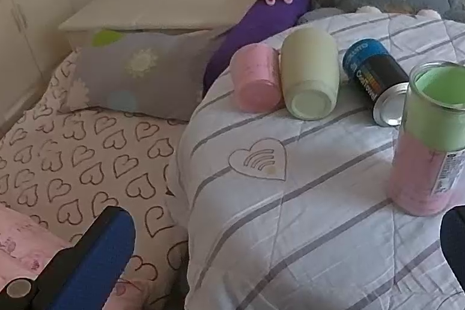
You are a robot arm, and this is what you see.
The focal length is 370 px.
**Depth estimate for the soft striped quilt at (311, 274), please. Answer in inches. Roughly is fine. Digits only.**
11

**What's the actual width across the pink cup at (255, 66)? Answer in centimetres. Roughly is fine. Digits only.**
6

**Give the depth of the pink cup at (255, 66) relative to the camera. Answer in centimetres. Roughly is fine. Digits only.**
45

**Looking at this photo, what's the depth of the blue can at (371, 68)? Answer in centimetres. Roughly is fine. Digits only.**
43

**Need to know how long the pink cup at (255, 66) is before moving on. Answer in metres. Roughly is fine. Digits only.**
0.09

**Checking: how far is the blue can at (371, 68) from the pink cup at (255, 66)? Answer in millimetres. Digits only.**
141

